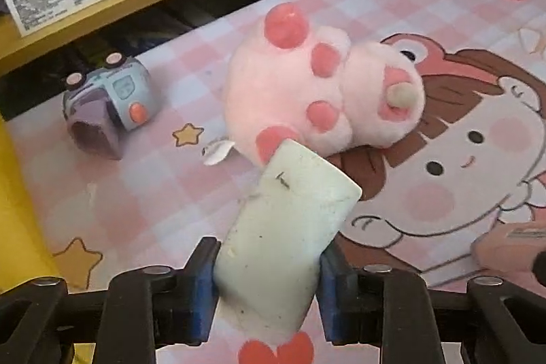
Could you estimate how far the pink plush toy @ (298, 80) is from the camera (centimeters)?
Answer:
25.0
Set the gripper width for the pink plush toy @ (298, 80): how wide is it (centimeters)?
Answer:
6.6
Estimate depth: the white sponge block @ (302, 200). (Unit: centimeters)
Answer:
13.9
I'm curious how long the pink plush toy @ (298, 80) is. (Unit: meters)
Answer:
0.102
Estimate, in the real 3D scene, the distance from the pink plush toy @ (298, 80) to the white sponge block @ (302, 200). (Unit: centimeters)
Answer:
11.9
